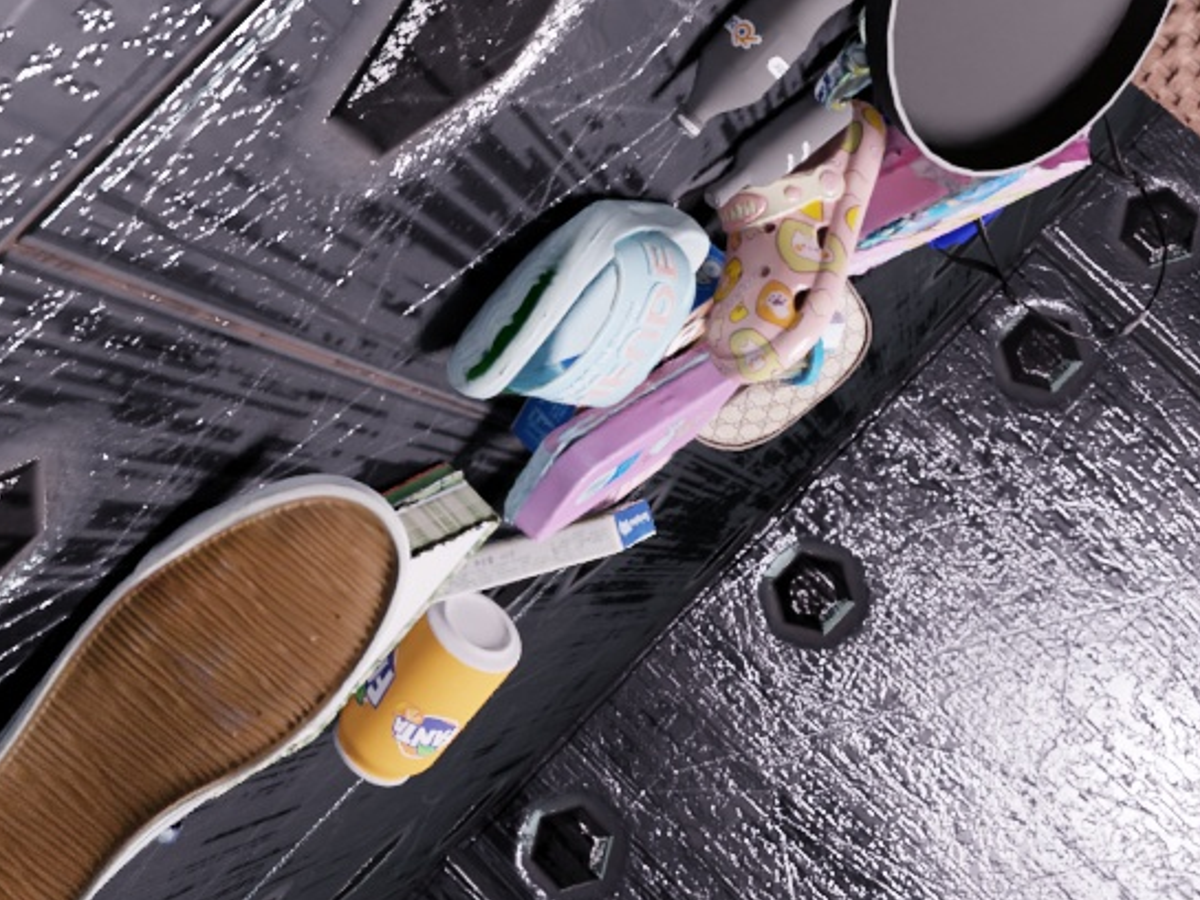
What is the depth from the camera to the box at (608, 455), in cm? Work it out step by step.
Edges: (503, 516), (735, 374)
Real size parallel to the image plane ≈ 16.8 cm
Size in pixels = √((735 - 503)² + (516 - 374)²) = 272 px
Focal length ≈ 2020 px
Depth = focal length × real size / size in pixels = 2020 × 16.8 / 272 = 124.8 cm
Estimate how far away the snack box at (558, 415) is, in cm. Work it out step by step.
Edges: (517, 440), (723, 268)
Real size parallel to the image plane ≈ 16.6 cm
Size in pixels = √((723 - 517)² + (440 - 268)²) = 268 px
Depth = focal length × real size / size in pixels = 2020 × 16.6 / 268 = 125.1 cm
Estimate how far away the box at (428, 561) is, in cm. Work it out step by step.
Edges: (484, 499), (270, 760)
Real size parallel to the image plane ≈ 19.0 cm
Size in pixels = √((484 - 270)² + (760 - 499)²) = 338 px
Depth = focal length × real size / size in pixels = 2020 × 19.0 / 338 = 113.6 cm
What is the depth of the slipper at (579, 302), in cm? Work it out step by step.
Edges: (474, 398), (670, 204)
Real size parallel to the image plane ≈ 14.2 cm
Size in pixels = √((670 - 474)² + (398 - 204)²) = 276 px
Depth = focal length × real size / size in pixels = 2020 × 14.2 / 276 = 103.9 cm
